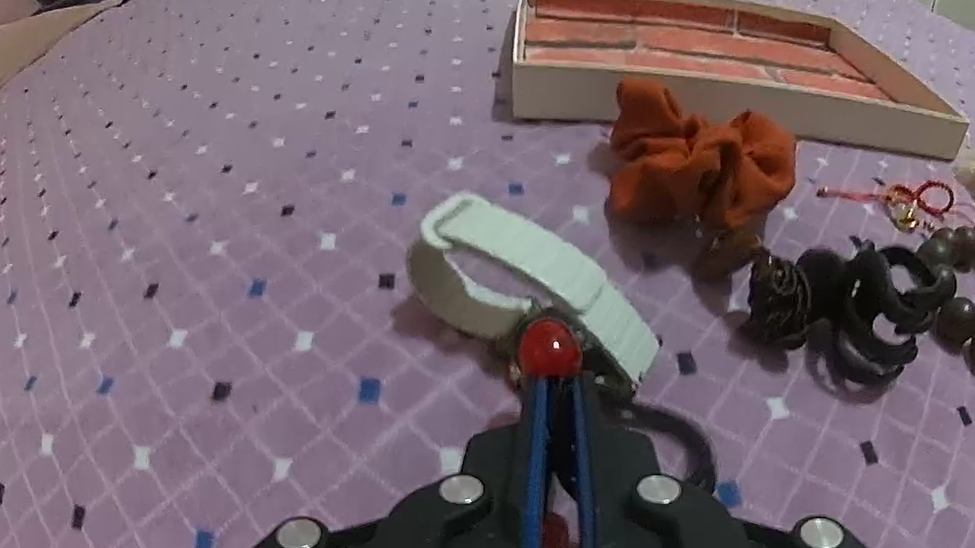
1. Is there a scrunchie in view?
Yes, an orange one.
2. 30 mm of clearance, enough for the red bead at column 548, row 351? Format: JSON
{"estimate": true}
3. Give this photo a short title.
Gripper among hair accessories
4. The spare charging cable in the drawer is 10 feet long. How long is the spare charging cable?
The spare charging cable is 10 feet long.
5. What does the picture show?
A gripper holds a shiny red ball over a purple patterned cloth, with a white strap, an orange scrunchie, dark hair ties and a brick-patterned tray nearby.
